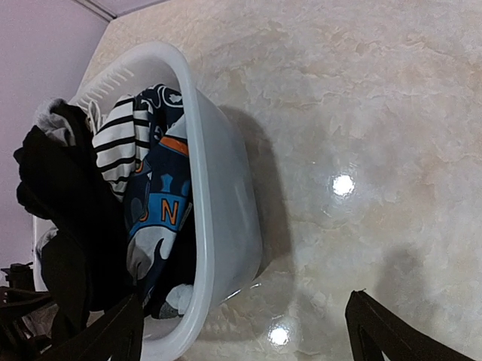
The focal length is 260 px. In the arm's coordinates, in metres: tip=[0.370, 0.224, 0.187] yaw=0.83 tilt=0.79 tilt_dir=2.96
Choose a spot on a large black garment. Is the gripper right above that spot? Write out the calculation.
Large black garment: pixel (62, 188)
Going straight down, the gripper lands at: (325, 261)
Offset right in the picture: about -0.172 m
Offset up in the picture: about 0.066 m
Picture right, in the arm's axes = (cos(yaw), sin(yaw)) = (cos(0.83), sin(0.83)) = (0.675, 0.738)
Picture up, in the arm's axes = (-sin(yaw), cos(yaw)) = (-0.738, 0.675)
Move = offset right * picture right + offset up * picture up = -0.172 * (0.675, 0.738) + 0.066 * (-0.738, 0.675) = (-0.165, -0.082) m
Goal = tip + move = (0.370, 0.224) + (-0.165, -0.082) = (0.205, 0.142) m
Length of the move = sqrt((-0.165)^2 + (-0.082)^2) = 0.184 m
Lined up (within 0.02 m)? 0.184 >= 0.02, so no
